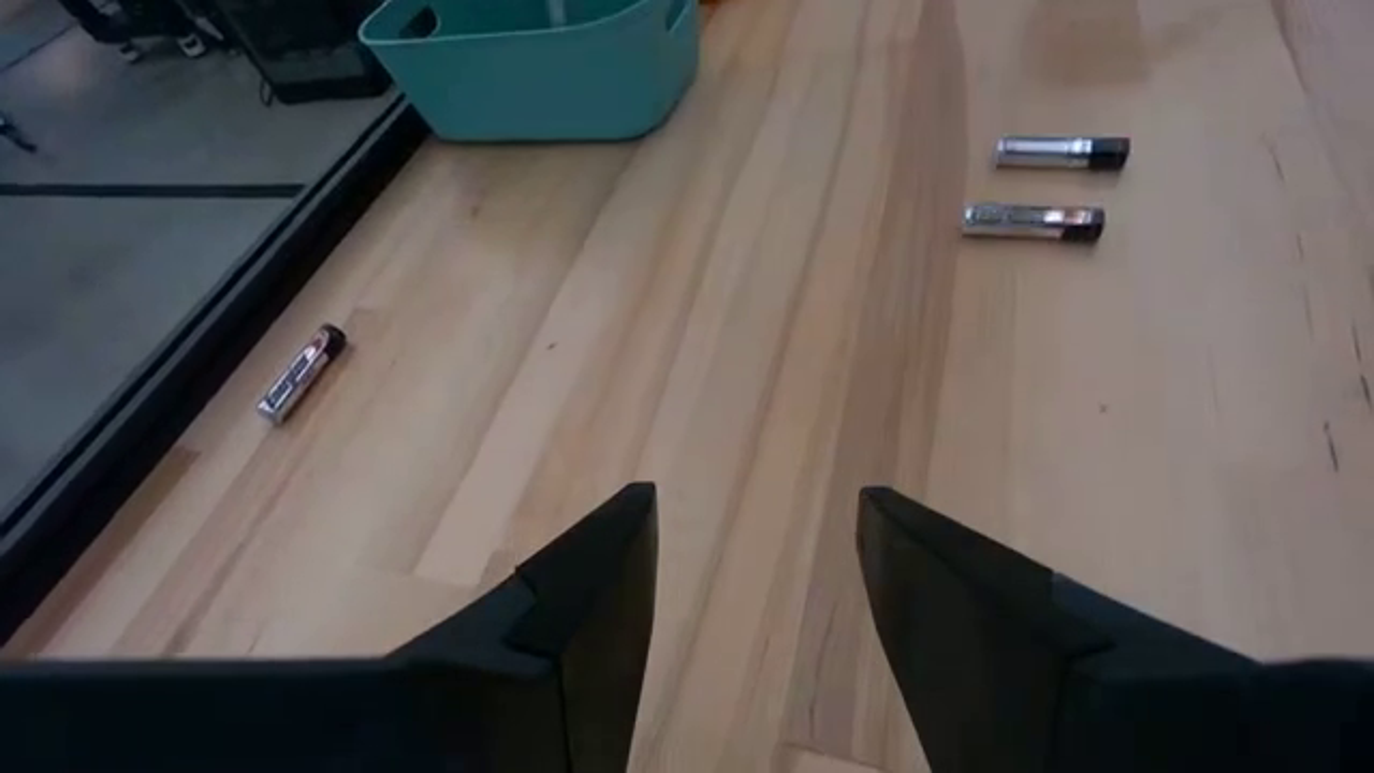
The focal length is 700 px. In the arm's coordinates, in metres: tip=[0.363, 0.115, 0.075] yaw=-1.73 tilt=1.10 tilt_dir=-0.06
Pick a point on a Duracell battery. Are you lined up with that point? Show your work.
Duracell battery: at (1095, 153)
Where the gripper would land, going straight down: (800, 686)
Error right in the image ≈ 0.127 m
Error up in the image ≈ 0.170 m
Image right, in the arm's axes = (cos(yaw), sin(yaw)) = (cos(-1.73), sin(-1.73)) = (-0.159, -0.987)
Image up, in the arm's axes = (-sin(yaw), cos(yaw)) = (0.987, -0.159)
Move = error right × image right + error up × image up = 0.127 × (-0.159, -0.987) + 0.170 × (0.987, -0.159) = (0.148, -0.152) m
New position = tip + move = (0.363, 0.115) + (0.148, -0.152) = (0.511, -0.037) m
Length of the move = √(0.148² + (-0.152)²) = 0.212 m
Lined up (within 0.02 m)? 0.212 ≥ 0.02, so no
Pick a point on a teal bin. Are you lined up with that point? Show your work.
Teal bin: at (512, 67)
Where the gripper would land, going straight down: (800, 686)
Error right in the image ≈ -0.093 m
Error up in the image ≈ 0.251 m
Image right, in the arm's axes = (cos(yaw), sin(yaw)) = (cos(-1.73), sin(-1.73)) = (-0.159, -0.987)
Image up, in the arm's axes = (-sin(yaw), cos(yaw)) = (0.987, -0.159)
Move = error right × image right + error up × image up = -0.093 × (-0.159, -0.987) + 0.251 × (0.987, -0.159) = (0.263, 0.052) m
New position = tip + move = (0.363, 0.115) + (0.263, 0.052) = (0.626, 0.167) m
Length of the move = √(0.263² + 0.052²) = 0.268 m
Lined up (within 0.02 m)? 0.268 ≥ 0.02, so no
